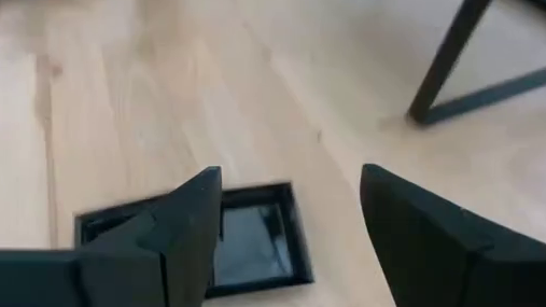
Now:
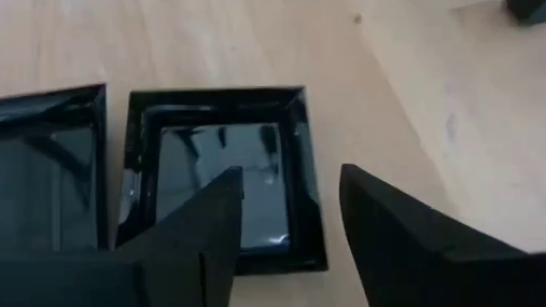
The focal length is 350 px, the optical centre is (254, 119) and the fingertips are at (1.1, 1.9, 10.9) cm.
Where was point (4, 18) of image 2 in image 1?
[103, 153]
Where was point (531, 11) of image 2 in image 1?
[422, 119]
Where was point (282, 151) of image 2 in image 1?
[285, 229]
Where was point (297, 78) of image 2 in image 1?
[287, 176]
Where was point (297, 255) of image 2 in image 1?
[296, 278]
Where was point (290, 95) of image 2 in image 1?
[283, 188]
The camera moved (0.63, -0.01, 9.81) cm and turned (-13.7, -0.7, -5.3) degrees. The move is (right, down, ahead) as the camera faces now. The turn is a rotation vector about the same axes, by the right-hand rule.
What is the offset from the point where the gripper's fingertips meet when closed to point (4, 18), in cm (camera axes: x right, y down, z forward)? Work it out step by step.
Same point in image 1: (103, 153)
Lens distortion: small
Without the rotation = (103, 153) rotated by (13.7, 0.7, 5.3) degrees = (108, 55)
Disparity in x = 108 - 4 = 104 px
Pixels from centre = 108 - 254 = -146 px
Depth = (focal length * move right - pixels from centre * move ahead) / disparity = (350 * 0.63 - (-146) * 9.81) / 104 = (220.5 - (-1432.26)) / 104 = 1652.76 / 104 = 15.9 cm
Right of the camera = (x - centre x) * depth / focal length = (4 - 254) * 15.9 / 350 = -11.4 cm
Down from the camera = (y - centre y) * depth / focal length = (18 - 119) * 15.9 / 350 = -4.6 cm
Offset = (right, down, depth) - fingertips = (-11.4, -4.6, 15.9) - (1.1, 1.9, 10.9) = (-12.5, -6.5, 5.0) cm
Between the fingers? no
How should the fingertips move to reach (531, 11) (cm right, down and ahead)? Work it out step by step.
Same point in image 1: (422, 119)
Lens distortion: small
Without the rotation = (422, 119) rotated by (13.7, 0.7, 5.3) degrees = (435, 50)
Disparity in x = 435 - 531 = -96 px
Pixels from centre = 435 - 254 = 181 px
Depth = (focal length * move right - pixels from centre * move ahead) / disparity = (350 * 0.63 - 181 * 9.81) / (-96) = (220.5 - 1775.61) / (-96) = -1555.11 / (-96) = 16.2 cm
Right of the camera ≈ 13.0 cm
Down from the camera ≈ -5.1 cm
Offset = (right, down, depth) - fingertips = (13.0, -5.1, 16.2) - (1.1, 1.9, 10.9) = (11.9, -7.0, 5.3) cm
Between the fingers? no
